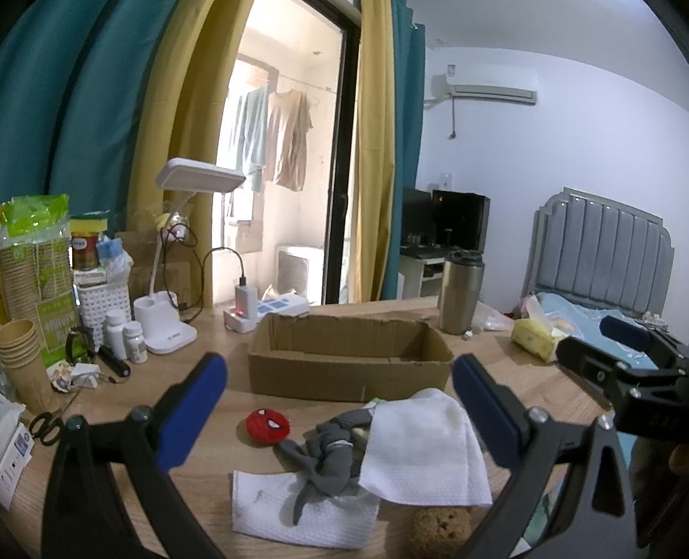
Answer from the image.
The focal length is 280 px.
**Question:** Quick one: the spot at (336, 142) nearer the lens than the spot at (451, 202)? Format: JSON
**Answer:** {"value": true}

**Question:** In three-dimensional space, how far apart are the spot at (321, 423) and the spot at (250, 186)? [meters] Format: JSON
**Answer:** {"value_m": 1.58}

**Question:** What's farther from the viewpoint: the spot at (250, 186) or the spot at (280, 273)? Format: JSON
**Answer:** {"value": "spot at (280, 273)"}

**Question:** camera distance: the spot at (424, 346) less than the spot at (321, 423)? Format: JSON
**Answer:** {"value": false}

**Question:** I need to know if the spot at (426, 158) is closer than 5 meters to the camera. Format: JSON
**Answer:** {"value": true}

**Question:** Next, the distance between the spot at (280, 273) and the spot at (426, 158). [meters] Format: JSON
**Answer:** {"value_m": 1.78}

